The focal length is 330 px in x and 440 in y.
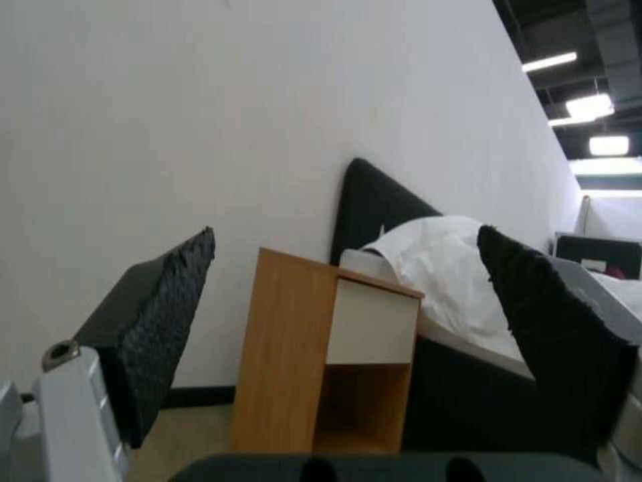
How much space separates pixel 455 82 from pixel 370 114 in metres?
0.815

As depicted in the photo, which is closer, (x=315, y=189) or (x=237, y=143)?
(x=237, y=143)

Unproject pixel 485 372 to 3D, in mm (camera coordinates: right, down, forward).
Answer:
(445, 269, 884)

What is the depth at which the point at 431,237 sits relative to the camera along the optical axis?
3.803 ft

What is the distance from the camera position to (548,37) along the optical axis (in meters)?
4.506

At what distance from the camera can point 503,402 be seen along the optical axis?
84.8 centimetres

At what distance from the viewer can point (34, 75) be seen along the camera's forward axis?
0.734 meters

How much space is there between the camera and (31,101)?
2.407 feet

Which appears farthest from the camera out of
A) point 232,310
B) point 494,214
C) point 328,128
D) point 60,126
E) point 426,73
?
point 494,214

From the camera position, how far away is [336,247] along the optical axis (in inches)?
55.42

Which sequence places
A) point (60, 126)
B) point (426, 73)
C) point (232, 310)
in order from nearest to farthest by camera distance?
point (60, 126) → point (232, 310) → point (426, 73)

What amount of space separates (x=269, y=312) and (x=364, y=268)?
16.12 inches

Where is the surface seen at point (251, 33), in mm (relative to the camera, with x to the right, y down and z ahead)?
(-238, -524, 1091)

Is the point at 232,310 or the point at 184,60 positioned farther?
the point at 232,310

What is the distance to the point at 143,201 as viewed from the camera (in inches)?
35.77

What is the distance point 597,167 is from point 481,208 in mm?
4426

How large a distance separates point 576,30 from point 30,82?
5.664 meters

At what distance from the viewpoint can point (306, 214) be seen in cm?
130.7

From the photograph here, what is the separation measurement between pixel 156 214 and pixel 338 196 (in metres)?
0.729

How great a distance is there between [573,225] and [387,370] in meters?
4.319

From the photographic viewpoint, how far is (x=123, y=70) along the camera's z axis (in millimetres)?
849

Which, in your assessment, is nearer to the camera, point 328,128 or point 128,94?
point 128,94

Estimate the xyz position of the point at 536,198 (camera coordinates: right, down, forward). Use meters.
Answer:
(2.042, -0.305, 3.100)
